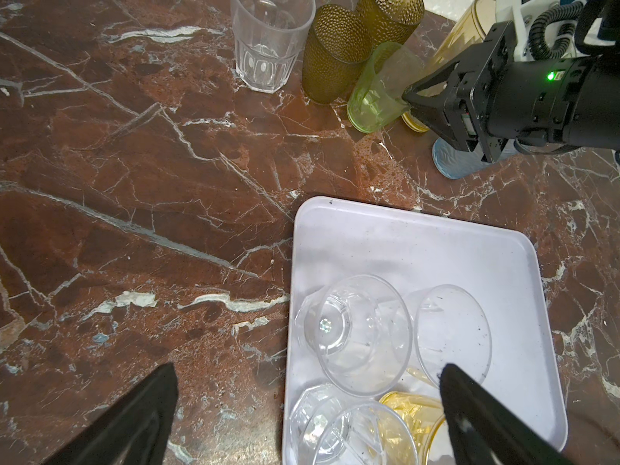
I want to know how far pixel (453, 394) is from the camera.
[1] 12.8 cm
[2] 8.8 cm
2
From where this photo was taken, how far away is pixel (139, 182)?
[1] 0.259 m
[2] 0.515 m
1
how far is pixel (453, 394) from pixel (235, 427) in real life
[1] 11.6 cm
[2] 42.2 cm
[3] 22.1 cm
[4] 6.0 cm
3
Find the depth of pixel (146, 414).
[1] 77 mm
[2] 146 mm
1
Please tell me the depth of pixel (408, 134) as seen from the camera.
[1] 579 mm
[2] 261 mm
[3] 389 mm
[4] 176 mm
3
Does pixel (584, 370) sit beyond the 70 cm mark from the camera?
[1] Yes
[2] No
2
